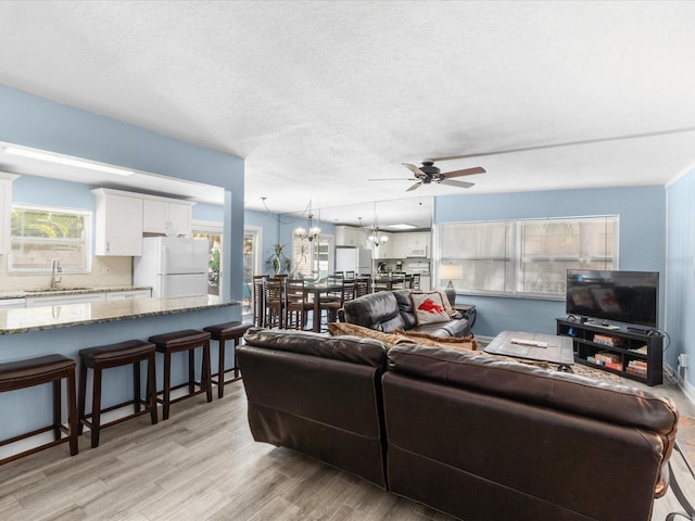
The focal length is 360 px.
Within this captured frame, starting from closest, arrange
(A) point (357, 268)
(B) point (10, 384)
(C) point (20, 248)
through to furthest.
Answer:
(B) point (10, 384)
(C) point (20, 248)
(A) point (357, 268)

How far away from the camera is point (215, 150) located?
3.87 m

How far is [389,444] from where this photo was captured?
191cm

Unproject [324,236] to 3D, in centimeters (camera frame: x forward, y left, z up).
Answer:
(988, 64, 67)

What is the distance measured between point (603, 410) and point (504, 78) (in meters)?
1.94

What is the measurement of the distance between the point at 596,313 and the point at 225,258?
15.5 feet

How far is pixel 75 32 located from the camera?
72.8 inches

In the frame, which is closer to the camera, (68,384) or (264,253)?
(68,384)

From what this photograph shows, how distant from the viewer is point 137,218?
535cm

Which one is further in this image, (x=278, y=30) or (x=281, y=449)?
(x=281, y=449)

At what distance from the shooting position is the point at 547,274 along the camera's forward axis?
225 inches

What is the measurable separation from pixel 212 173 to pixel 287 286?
8.96 feet

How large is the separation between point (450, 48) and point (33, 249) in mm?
5570

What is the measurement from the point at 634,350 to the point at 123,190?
23.6 ft

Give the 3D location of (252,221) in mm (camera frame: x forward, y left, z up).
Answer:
(8047, 2122, 861)

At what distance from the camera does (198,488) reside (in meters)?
2.10

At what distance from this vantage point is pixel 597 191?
5367 millimetres

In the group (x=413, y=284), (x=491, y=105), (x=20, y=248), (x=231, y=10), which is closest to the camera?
(x=231, y=10)

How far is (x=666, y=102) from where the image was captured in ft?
8.30

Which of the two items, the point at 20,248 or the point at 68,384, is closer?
the point at 68,384

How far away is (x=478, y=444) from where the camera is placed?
161 centimetres

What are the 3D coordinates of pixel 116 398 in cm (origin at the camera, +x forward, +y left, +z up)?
(299, 191, -115)

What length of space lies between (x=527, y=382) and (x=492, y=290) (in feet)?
16.0
